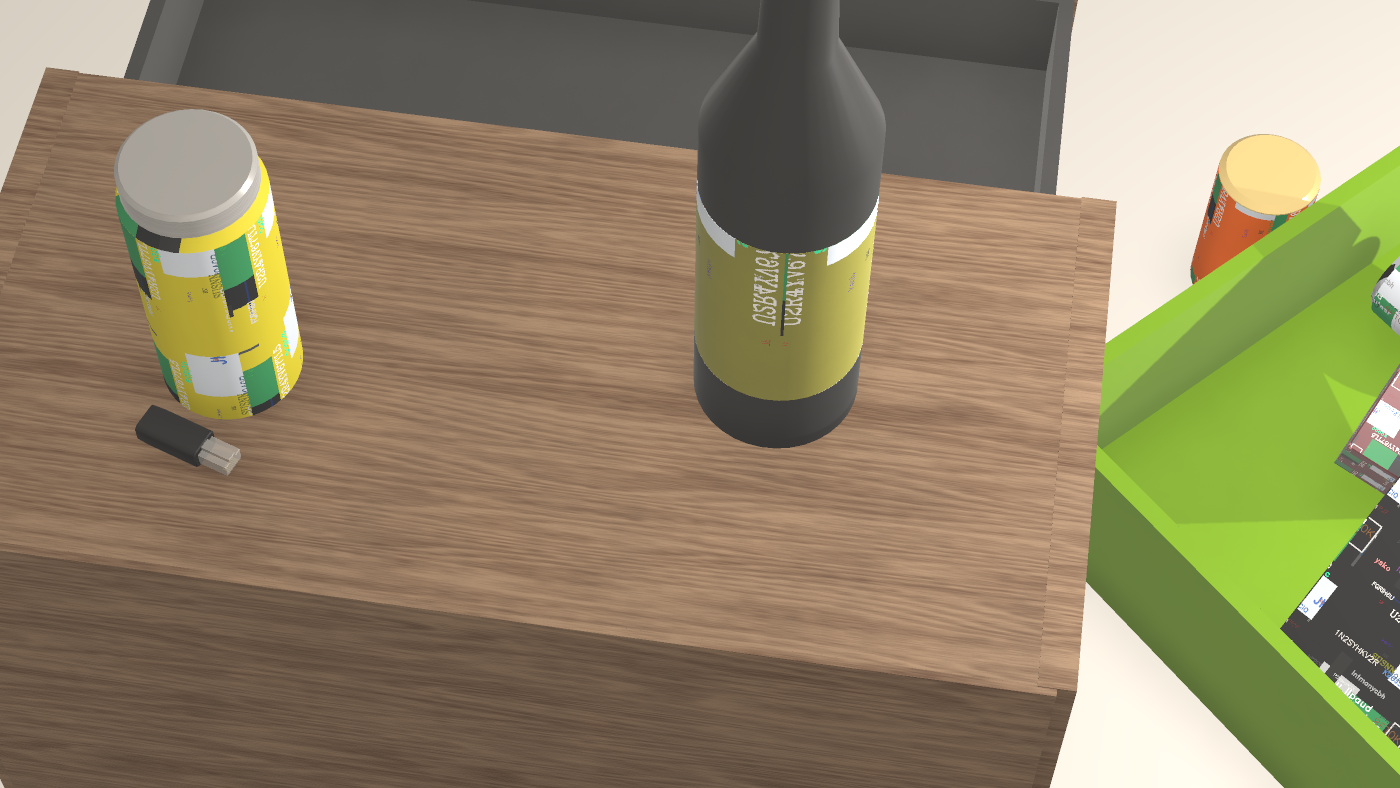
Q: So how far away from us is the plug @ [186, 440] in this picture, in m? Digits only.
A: 1.21
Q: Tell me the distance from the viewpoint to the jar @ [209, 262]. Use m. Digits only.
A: 1.13
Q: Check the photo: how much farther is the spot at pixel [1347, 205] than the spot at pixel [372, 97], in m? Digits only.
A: 0.30
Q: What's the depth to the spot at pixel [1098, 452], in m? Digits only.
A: 1.63
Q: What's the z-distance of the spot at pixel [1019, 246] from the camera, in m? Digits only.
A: 1.29
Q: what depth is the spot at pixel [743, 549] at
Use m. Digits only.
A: 1.20
